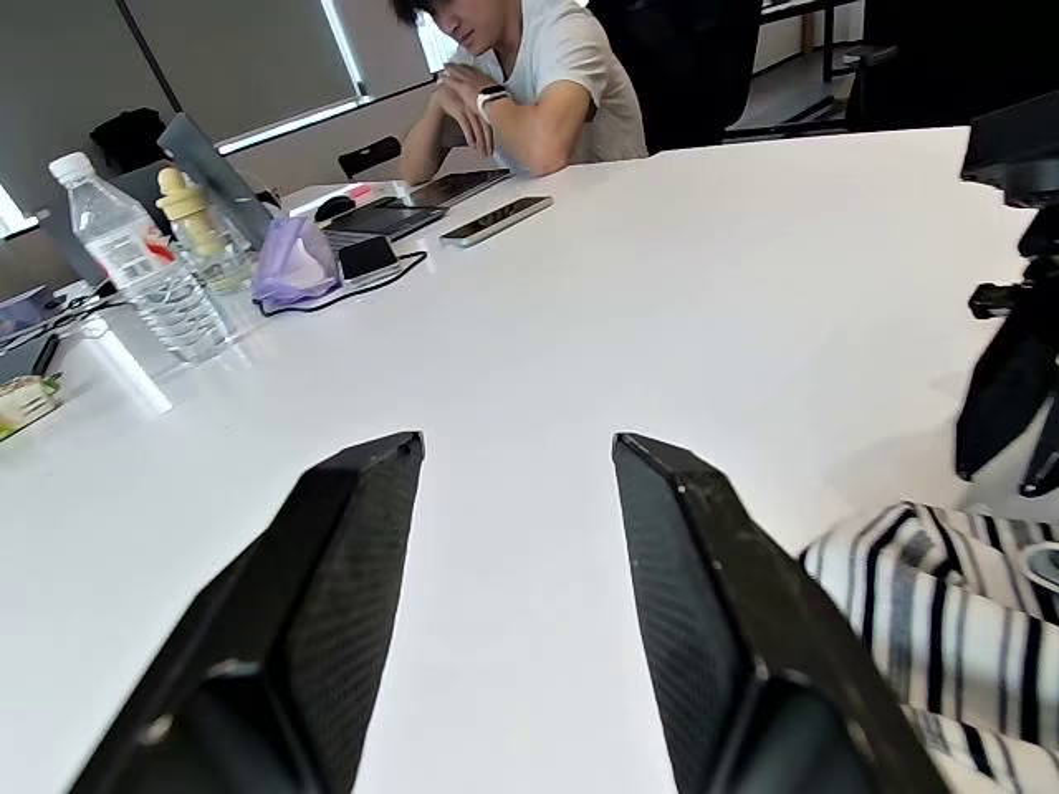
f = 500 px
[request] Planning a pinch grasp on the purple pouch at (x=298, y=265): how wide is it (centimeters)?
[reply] 11.1 cm
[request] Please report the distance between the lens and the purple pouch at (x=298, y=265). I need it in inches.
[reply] 25.8 in
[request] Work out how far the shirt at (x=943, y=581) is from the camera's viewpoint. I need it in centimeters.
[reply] 15.7 cm
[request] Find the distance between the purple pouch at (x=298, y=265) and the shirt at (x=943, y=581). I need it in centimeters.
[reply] 71.2 cm
